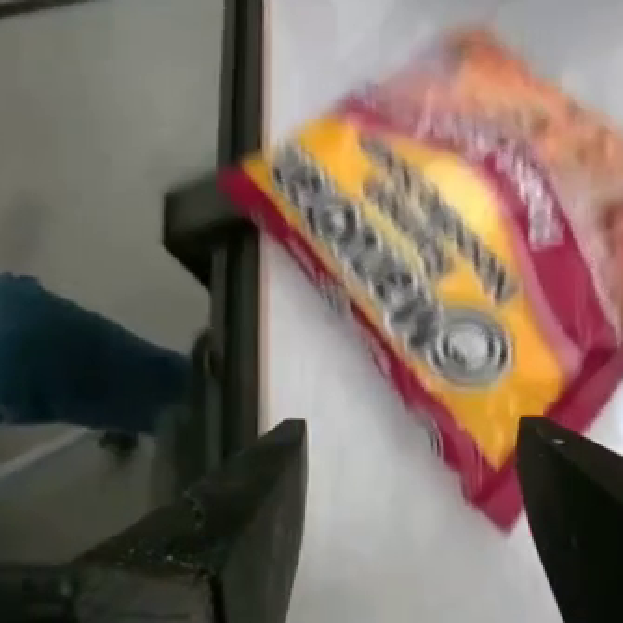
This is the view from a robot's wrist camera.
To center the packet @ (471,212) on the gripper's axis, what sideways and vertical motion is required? right 2.3 cm; up 2.9 cm
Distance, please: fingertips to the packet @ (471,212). roughly 8.6 cm
